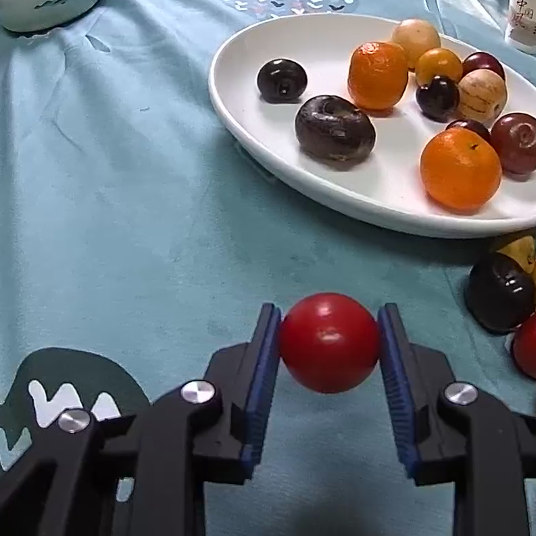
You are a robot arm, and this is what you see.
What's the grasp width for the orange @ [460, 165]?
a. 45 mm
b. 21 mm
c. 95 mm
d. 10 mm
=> a.
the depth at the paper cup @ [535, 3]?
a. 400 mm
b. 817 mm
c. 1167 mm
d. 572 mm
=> a.
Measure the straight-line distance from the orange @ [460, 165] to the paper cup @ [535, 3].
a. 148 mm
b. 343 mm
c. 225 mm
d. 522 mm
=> b.
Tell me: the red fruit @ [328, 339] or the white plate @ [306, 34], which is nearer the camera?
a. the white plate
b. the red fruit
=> b.
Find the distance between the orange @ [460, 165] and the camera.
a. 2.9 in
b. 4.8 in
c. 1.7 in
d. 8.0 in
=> d.
